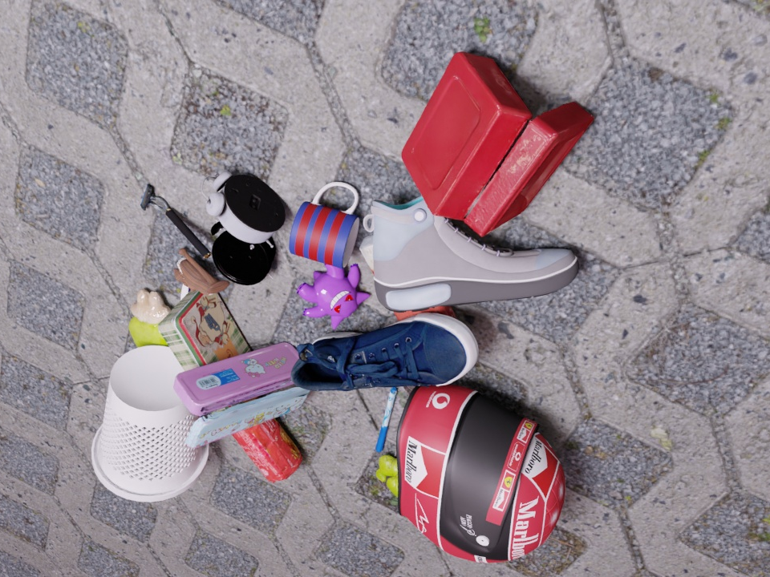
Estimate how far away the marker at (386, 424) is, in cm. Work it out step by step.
Opposite edges: (394, 387), (378, 452)
Actual size across the line of sight ≈ 10.9 cm
Size in pixels = √((394 - 378)² + (452 - 387)²) = 67 px
Focal length ≈ 740 px
Distance from the camera = focal length · actual size / size in pixels = 740 · 10.9 / 67 = 120.4 cm
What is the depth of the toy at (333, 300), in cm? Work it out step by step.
Opposite edges: (305, 315), (358, 264)
Actual size across the line of sight ≈ 10.6 cm
Size in pixels = √((358 - 305)² + (315 - 264)²) = 74 px
Distance from the camera = focal length · actual size / size in pixels = 740 · 10.6 / 74 = 106.0 cm
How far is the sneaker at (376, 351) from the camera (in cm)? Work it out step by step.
Opposite edges: (298, 355), (477, 345)
Actual size across the line of sight ≈ 24.8 cm
Size in pixels = √((477 - 298)² + (355 - 345)²) = 179 px
Distance from the camera = focal length · actual size / size in pixels = 740 · 24.8 / 179 = 102.5 cm
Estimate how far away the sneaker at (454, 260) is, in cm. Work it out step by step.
Opposite edges: (373, 277), (577, 258)
Actual size across the line of sight ≈ 25.6 cm
Size in pixels = √((577 - 373)² + (277 - 258)²) = 205 px
Distance from the camera = focal length · actual size / size in pixels = 740 · 25.6 / 205 = 92.4 cm
